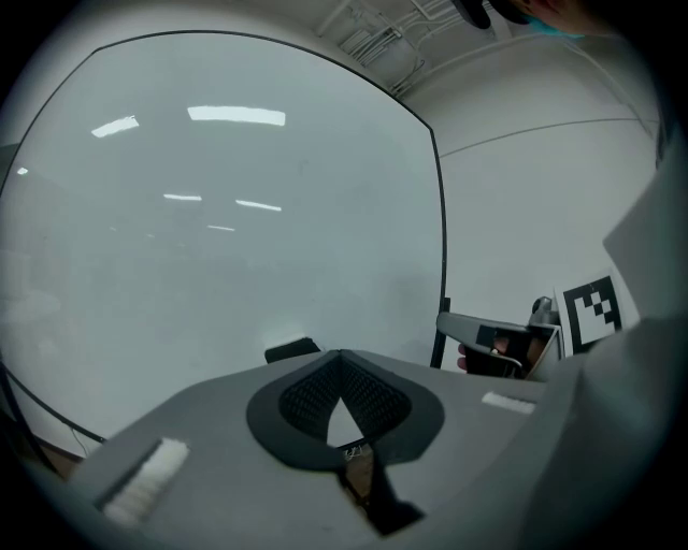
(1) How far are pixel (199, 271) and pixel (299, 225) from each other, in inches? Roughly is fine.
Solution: 5 inches or so.
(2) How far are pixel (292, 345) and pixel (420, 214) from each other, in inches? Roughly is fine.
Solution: 14 inches or so.
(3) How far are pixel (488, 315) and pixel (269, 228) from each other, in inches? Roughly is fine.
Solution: 40 inches or so.
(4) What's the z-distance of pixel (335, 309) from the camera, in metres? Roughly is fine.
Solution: 0.22 metres.
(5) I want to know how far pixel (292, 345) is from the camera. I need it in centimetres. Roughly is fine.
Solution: It's roughly 19 centimetres from the lens.
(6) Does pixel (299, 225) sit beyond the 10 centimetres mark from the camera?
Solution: Yep.
